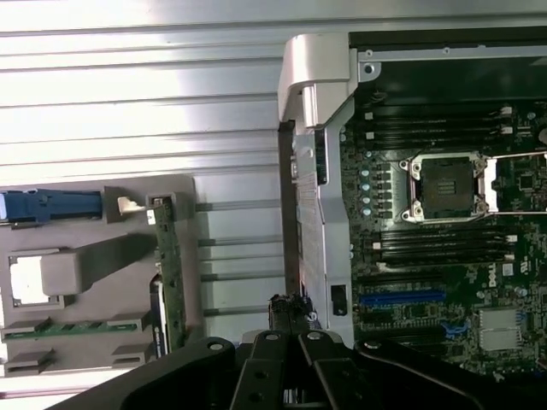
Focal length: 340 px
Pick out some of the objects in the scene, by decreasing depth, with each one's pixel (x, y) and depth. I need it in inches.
1. gray parts tray: [112, 300], 14.6 in
2. blue plastic part: [401, 297], 14.4 in
3. green motherboard: [446, 205], 14.3 in
4. CPU socket: [444, 188], 14.3 in
5. blue plastic part: [451, 331], 14.1 in
6. green RAM module: [49, 329], 13.8 in
7. green RAM module: [168, 266], 12.2 in
8. blue plastic part: [38, 206], 9.3 in

